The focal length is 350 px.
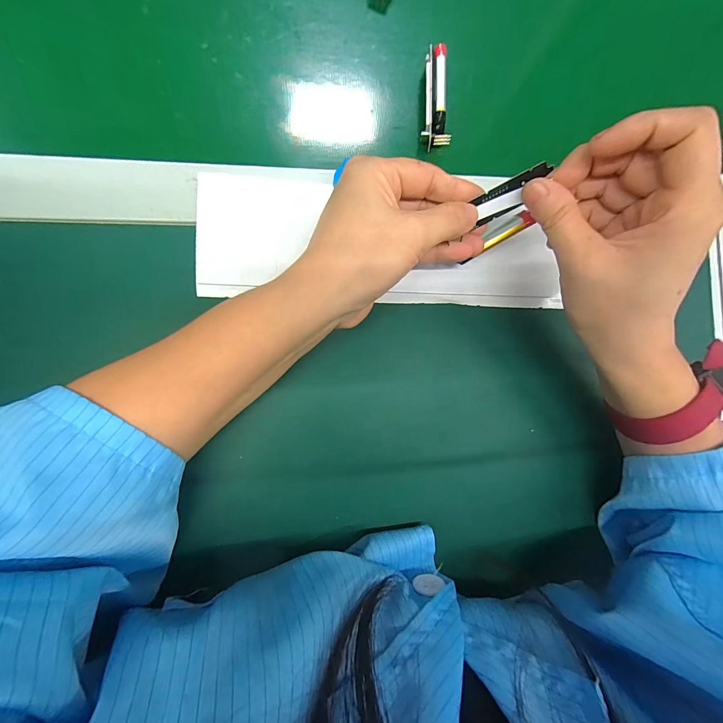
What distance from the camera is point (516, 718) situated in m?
0.15

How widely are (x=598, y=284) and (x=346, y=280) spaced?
12.7 centimetres

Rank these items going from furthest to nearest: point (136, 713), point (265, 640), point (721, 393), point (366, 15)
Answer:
point (366, 15) > point (721, 393) > point (265, 640) > point (136, 713)

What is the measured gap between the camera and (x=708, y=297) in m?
0.29

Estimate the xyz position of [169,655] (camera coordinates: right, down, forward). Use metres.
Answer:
(-0.071, 0.109, 0.130)

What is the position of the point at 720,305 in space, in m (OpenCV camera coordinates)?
(0.295, -0.046, 0.287)

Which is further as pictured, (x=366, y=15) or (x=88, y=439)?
(x=366, y=15)

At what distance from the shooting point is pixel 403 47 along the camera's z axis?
2.523ft

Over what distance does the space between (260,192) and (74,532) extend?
221mm

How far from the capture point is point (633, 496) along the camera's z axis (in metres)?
0.23

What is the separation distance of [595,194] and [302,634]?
0.863 feet

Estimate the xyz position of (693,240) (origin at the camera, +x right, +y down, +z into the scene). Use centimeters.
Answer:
(14.8, -5.4, 15.6)

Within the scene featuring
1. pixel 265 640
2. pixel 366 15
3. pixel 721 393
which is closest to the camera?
pixel 265 640

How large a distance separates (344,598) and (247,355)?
125 mm

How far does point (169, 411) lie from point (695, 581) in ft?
0.94

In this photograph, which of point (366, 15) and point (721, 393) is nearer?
point (721, 393)

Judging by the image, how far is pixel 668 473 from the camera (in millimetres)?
206

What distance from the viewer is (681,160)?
15.0 centimetres

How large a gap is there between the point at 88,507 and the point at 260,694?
0.10 metres

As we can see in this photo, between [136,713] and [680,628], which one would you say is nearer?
[136,713]

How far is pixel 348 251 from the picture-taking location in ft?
0.54

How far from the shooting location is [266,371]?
0.594 ft

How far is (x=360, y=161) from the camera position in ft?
0.58
